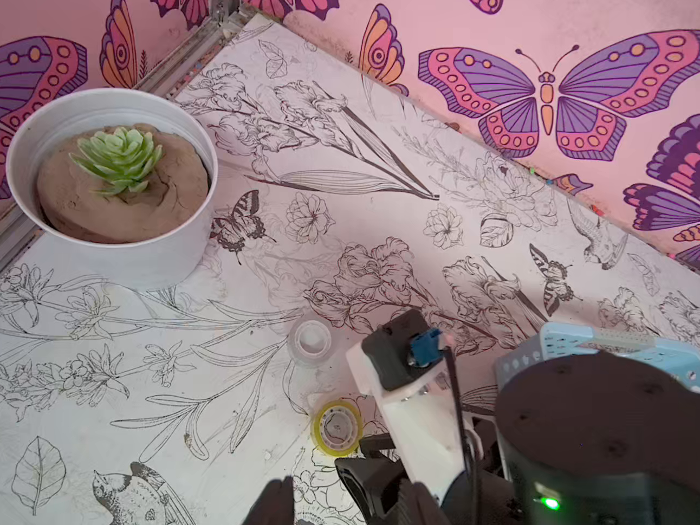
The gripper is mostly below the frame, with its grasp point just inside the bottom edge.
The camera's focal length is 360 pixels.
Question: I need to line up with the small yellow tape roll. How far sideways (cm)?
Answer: 1.3 centimetres to the left

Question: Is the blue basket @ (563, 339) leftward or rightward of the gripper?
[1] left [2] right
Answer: 2

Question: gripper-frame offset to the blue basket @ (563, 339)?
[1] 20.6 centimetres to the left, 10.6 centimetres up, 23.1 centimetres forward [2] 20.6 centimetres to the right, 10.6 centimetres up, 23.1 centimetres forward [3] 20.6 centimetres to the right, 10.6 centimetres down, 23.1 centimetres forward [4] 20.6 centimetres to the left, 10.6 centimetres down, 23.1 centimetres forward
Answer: 3

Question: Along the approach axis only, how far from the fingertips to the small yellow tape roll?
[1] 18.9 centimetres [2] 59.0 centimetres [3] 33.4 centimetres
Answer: 1

